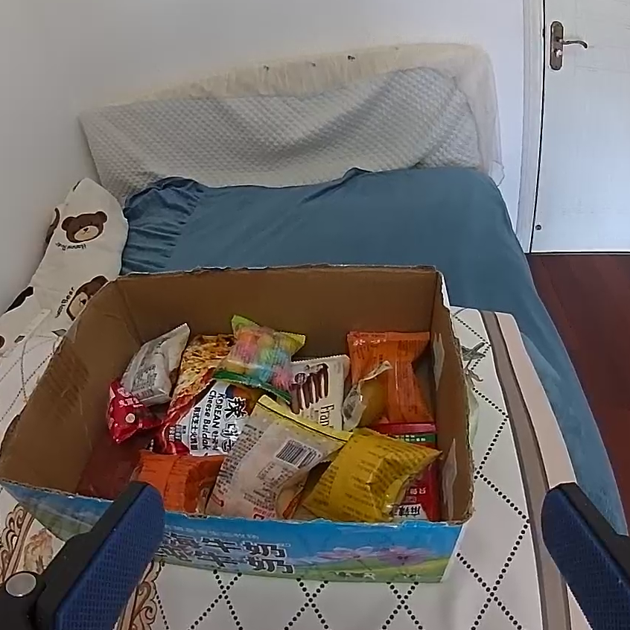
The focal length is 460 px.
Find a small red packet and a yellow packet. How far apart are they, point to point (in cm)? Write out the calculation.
Small red packet: at (129, 414), depth ≈ 36.5 cm
Yellow packet: at (368, 474), depth ≈ 29.6 cm
Difference across the image ≈ 20.4 cm
Depth difference = 36.5 - 29.6 = 6.9 cm
Distance = sqrt(difference across the image^2 + depth difference^2) = sqrt(20.4^2 + 6.9^2) = 21.5 cm
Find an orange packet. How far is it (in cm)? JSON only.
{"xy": [398, 350], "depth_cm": 40.1}
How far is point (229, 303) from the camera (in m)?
0.42
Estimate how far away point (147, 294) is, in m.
0.42
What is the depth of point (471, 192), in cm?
123.0
